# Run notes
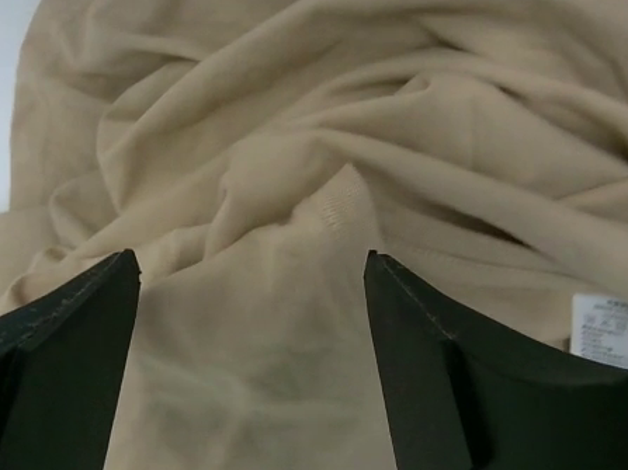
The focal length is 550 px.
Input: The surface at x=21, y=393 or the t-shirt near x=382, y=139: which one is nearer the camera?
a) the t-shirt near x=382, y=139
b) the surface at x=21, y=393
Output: b)
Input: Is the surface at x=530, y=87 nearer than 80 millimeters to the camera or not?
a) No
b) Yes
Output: a)
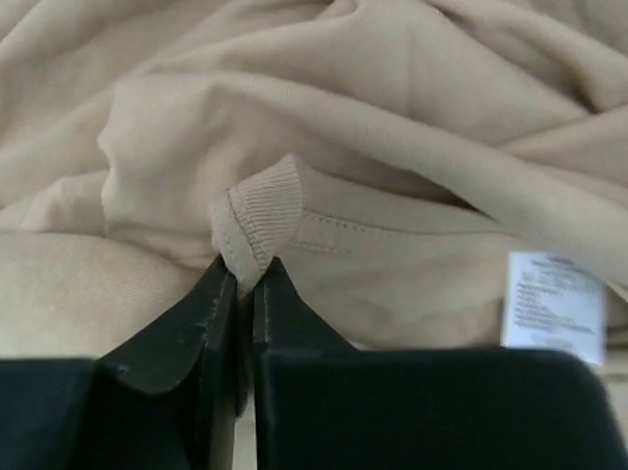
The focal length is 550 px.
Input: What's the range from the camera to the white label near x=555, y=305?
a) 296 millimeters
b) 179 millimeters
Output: b)
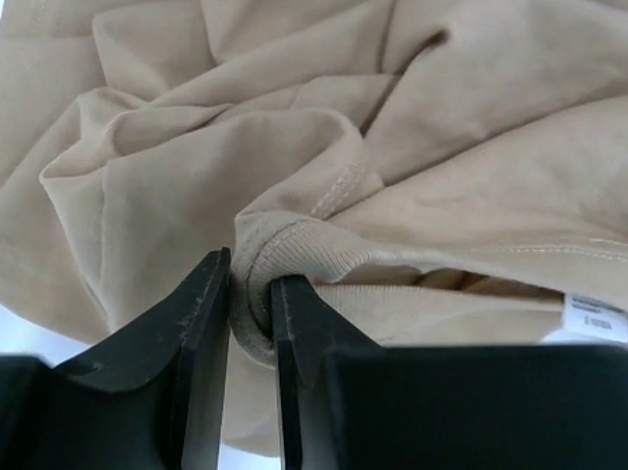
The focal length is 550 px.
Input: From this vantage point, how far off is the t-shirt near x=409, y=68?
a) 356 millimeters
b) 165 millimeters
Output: b)
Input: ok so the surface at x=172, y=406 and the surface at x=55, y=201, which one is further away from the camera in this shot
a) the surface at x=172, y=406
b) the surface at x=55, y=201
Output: b)
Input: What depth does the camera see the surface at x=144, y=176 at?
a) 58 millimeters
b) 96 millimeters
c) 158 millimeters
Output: c)
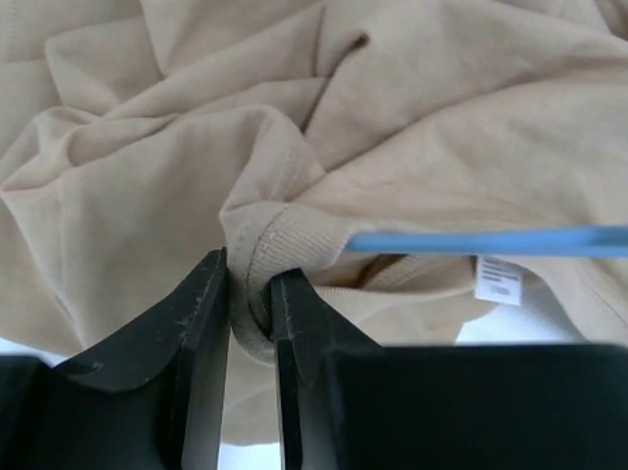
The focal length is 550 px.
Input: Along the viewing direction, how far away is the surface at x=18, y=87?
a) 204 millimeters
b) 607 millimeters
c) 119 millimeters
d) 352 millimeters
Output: a)
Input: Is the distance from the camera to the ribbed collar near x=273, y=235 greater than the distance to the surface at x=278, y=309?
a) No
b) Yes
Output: b)
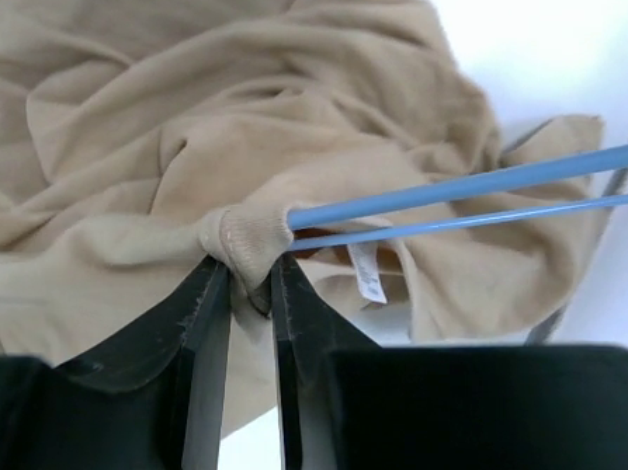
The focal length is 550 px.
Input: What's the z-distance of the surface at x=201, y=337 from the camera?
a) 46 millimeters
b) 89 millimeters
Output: b)
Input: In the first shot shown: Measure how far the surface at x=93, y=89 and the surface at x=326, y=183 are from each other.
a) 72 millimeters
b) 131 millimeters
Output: b)
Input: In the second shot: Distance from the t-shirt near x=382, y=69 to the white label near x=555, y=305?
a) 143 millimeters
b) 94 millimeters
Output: b)
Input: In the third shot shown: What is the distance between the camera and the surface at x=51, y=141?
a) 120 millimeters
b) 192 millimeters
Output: b)
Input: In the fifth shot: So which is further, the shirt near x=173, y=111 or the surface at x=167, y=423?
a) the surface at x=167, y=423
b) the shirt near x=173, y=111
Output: b)
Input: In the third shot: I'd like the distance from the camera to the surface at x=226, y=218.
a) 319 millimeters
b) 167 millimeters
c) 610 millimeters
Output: b)
